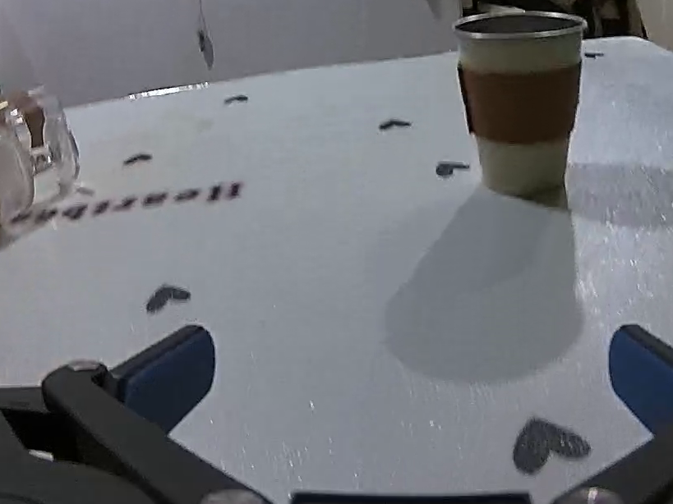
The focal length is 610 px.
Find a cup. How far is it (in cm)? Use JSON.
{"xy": [519, 62], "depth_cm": 33.0}
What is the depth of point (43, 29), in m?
1.179
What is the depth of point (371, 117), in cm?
54.0
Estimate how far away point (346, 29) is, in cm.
130.0
